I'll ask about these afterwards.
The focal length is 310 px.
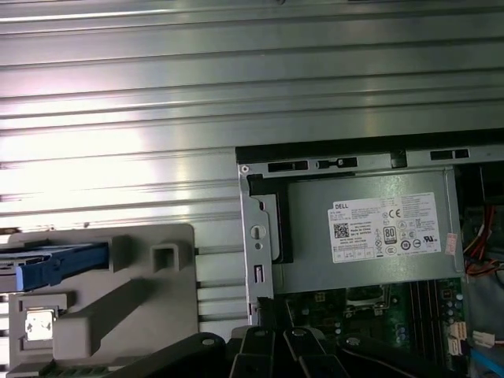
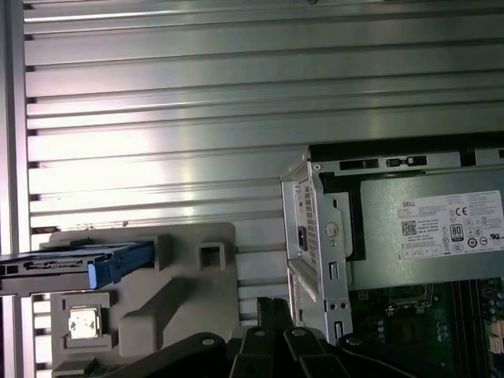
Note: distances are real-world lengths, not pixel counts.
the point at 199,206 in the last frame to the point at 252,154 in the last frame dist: 89 millimetres.
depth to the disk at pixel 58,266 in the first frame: 243 millimetres.
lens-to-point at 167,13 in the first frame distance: 387 millimetres.
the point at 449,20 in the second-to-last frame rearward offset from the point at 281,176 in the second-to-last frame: 185 millimetres.
